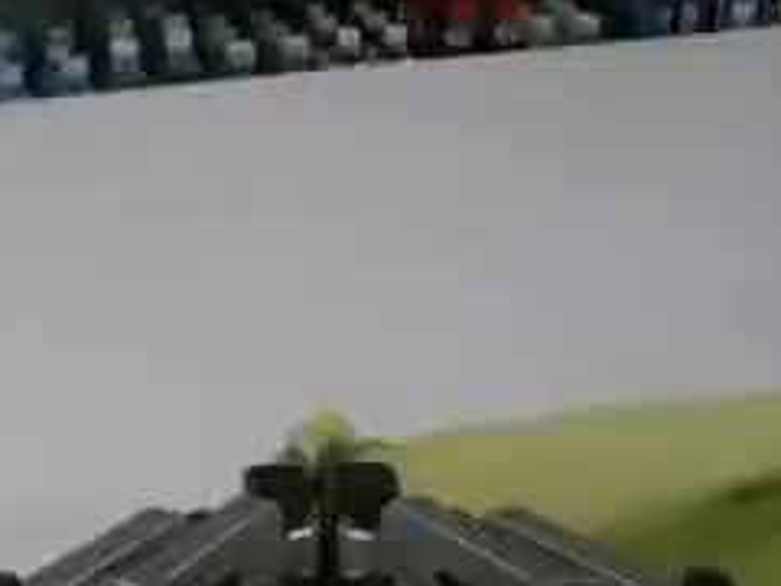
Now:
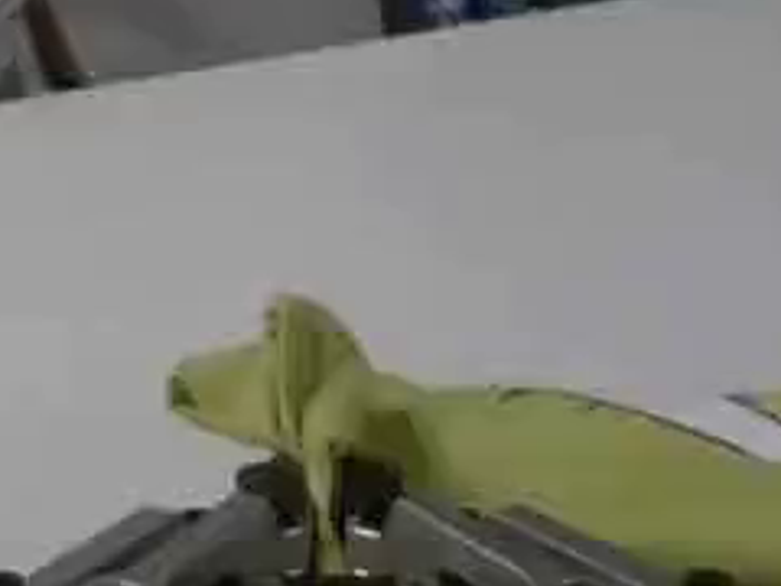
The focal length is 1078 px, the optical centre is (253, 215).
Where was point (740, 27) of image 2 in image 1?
[311, 117]
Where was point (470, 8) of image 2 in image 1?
[26, 83]
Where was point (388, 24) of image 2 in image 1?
out of view
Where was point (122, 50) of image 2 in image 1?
out of view
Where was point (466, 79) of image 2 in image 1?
[53, 153]
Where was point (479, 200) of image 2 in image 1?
[77, 279]
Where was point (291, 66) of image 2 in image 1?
out of view
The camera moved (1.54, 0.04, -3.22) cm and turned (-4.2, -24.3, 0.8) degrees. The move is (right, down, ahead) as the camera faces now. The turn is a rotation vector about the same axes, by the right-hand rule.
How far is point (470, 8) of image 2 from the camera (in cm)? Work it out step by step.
Same point in image 1: (26, 83)
Lens distortion: small
Without the rotation = (26, 83) rotated by (4.2, 24.3, -0.8) degrees = (488, 0)
Shift in x = 488 - 470 = 18 px
Pixels from centre = 488 - 253 = 235 px
Depth = (focal length · move right - pixels from centre · move ahead) / shift = (1078 · 1.54 - 235 · (-3.22)) / 18 = (1660.12 - (-756.7)) / 18 = 2416.82 / 18 = 134.3 cm
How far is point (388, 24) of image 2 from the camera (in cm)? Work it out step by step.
Same point in image 1: out of view, so can't triangulate
Estimated depth ≈ 123.4 cm
